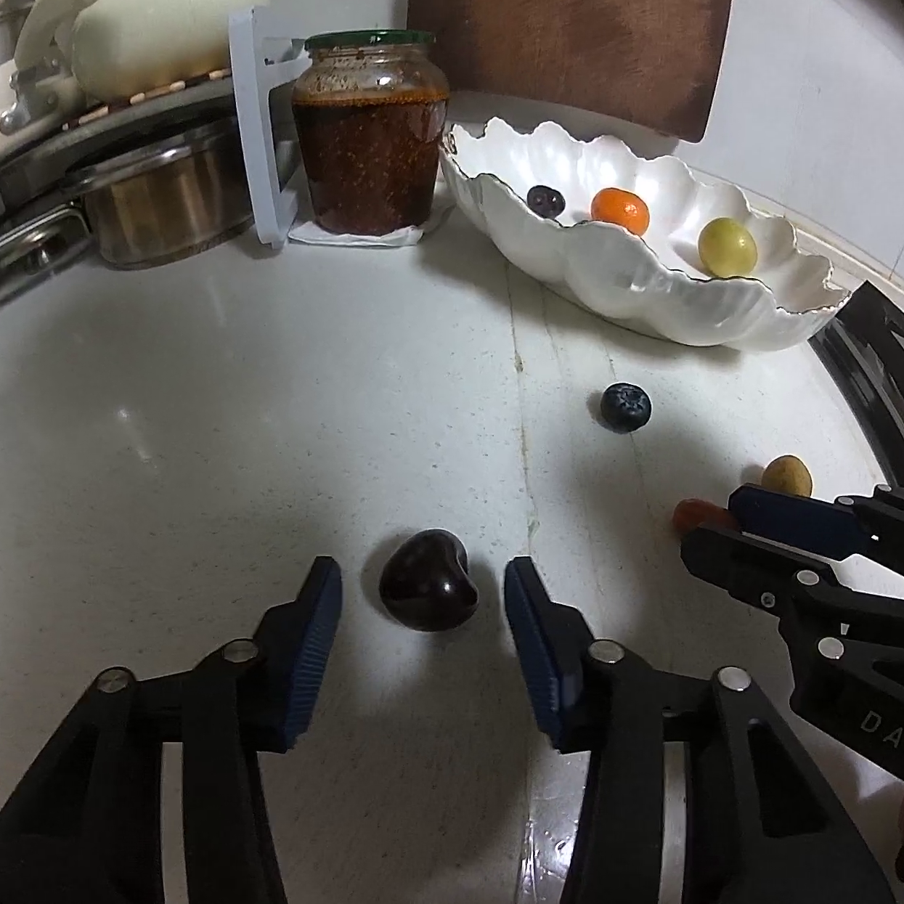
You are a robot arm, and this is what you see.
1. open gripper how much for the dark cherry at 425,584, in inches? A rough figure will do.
about 1 in
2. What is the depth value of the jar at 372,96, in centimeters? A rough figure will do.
about 19 cm
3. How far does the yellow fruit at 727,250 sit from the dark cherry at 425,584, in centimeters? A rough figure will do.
about 31 cm
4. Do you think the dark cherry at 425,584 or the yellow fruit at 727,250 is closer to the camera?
the dark cherry
